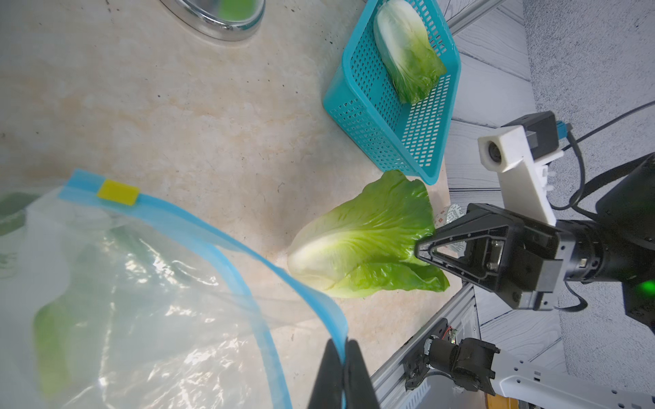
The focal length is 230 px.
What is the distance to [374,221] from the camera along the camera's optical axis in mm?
207

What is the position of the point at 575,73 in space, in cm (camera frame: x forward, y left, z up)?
(50.7, -53.5, 29.4)

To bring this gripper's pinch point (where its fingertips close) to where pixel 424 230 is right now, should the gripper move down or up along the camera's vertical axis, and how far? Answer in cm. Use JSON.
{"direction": "up", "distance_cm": 3.7}

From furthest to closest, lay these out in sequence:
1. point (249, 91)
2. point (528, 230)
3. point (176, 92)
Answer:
1. point (249, 91)
2. point (176, 92)
3. point (528, 230)

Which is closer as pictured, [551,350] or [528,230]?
[528,230]

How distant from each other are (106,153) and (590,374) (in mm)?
1106

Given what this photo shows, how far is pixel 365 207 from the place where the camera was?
0.219 metres

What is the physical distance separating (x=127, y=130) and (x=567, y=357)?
106.8 cm

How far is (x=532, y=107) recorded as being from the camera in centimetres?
55.9

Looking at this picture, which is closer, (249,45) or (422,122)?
(249,45)

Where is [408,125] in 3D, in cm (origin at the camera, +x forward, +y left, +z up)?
(51.2, -16.7, 18.5)

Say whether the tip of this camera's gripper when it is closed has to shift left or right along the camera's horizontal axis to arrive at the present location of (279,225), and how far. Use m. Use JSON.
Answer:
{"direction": "left", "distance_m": 0.077}

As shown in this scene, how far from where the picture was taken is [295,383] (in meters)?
0.328

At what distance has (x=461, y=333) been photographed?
642mm

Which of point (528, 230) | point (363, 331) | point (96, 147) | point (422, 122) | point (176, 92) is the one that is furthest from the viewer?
point (422, 122)

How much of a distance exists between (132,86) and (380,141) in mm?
312

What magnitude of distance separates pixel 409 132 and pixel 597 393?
505 mm

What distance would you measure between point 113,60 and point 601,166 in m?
0.852

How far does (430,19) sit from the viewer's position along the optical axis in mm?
469

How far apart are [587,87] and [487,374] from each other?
60.3 cm

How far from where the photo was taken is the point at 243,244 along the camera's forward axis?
0.292m

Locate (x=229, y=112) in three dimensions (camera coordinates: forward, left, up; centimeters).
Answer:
(28.9, 13.2, 12.1)

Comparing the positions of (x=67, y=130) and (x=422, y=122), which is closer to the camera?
(x=67, y=130)

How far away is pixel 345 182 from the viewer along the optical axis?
41.2 cm

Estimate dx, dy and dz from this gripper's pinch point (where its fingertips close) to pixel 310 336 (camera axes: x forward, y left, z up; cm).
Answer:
(25.5, 3.5, -12.5)

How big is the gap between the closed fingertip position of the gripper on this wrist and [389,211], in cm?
13.5

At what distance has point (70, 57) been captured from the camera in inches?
8.06
